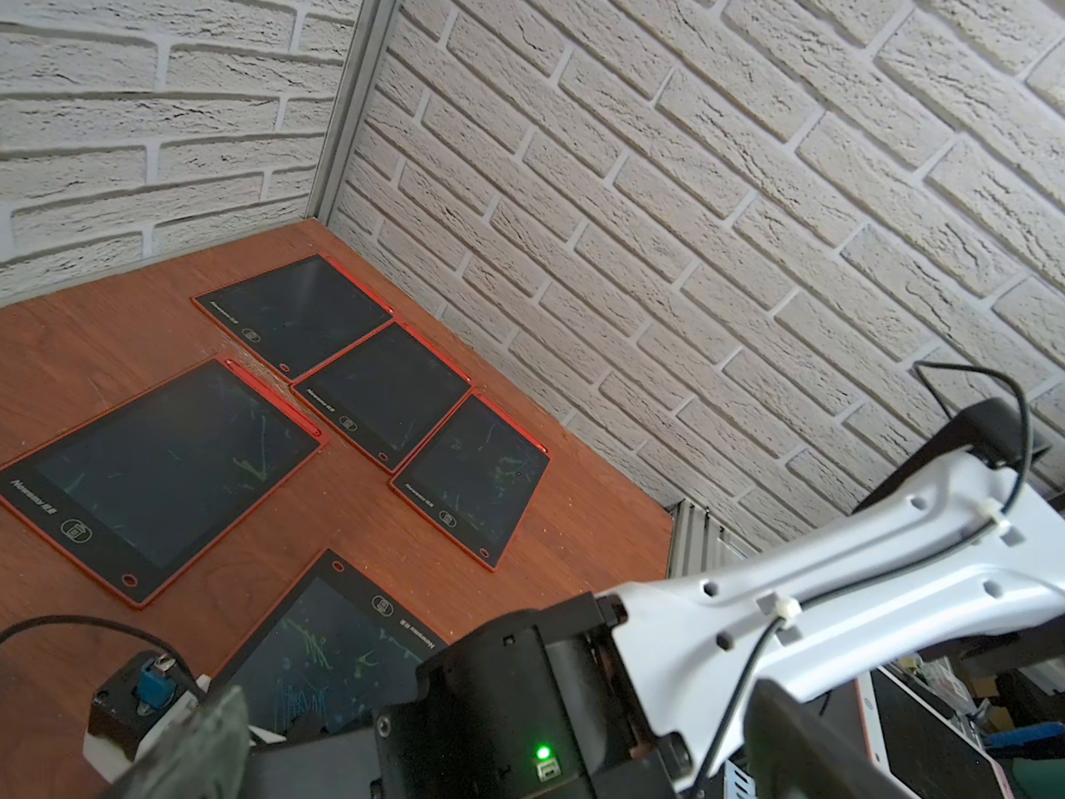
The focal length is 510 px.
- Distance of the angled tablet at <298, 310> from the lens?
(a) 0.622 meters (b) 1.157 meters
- (a)
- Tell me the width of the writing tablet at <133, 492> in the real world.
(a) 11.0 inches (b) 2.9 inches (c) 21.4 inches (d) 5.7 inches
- (d)
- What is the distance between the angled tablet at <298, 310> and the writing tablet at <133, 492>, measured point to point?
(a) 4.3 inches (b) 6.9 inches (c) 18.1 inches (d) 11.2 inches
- (d)
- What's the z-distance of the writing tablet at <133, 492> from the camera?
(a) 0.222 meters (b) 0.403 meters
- (b)
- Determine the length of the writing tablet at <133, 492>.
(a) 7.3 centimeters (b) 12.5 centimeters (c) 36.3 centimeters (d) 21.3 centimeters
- (d)
